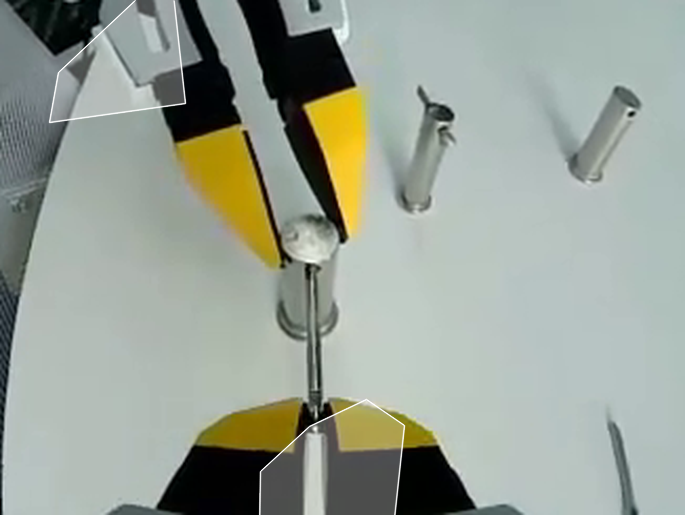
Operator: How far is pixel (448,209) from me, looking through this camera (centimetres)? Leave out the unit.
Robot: 23.6
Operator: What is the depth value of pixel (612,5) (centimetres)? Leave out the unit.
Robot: 43.1
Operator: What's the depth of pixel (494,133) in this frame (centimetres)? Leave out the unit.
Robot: 27.1
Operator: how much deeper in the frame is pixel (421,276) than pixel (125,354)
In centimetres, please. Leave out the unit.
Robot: 3.3
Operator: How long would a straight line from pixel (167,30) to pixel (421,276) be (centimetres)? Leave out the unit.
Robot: 15.5
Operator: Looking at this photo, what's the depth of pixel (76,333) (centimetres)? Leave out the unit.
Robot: 18.2
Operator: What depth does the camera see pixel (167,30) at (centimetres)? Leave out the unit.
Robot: 11.3
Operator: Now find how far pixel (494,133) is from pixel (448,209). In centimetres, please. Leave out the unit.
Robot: 7.7
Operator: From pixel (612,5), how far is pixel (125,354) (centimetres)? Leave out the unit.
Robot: 63.4
